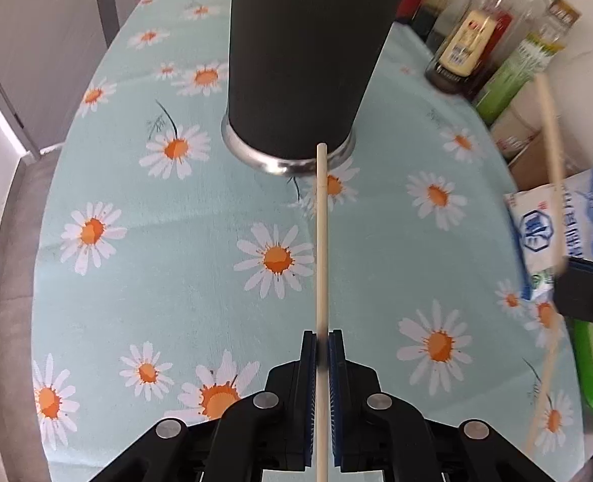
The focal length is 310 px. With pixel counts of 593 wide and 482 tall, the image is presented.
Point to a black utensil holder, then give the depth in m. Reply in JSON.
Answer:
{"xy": [306, 60], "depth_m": 0.159}

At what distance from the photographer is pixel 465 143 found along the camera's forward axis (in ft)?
0.976

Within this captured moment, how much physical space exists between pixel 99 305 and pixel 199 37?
0.339 m

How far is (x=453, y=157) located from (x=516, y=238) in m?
0.105

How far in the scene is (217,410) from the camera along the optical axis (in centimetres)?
16.6

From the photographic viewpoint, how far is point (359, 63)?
0.555 ft

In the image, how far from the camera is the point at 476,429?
0.187 feet

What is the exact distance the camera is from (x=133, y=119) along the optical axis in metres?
0.257

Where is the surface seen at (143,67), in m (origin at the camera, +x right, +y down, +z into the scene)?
(-0.183, -0.205, 0.295)

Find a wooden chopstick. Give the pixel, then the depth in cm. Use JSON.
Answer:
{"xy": [321, 247], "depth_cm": 13.6}

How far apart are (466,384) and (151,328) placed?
225 mm

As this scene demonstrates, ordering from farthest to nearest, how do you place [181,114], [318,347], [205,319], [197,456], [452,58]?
[452,58] > [181,114] > [205,319] > [318,347] > [197,456]

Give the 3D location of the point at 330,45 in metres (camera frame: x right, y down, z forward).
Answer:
(0.017, -0.110, 0.150)

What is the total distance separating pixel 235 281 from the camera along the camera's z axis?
8.01 inches

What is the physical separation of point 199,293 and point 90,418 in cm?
12.1

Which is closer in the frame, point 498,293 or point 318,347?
point 318,347

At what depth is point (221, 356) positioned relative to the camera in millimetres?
181

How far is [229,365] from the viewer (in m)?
0.180

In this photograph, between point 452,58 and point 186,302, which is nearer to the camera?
point 186,302
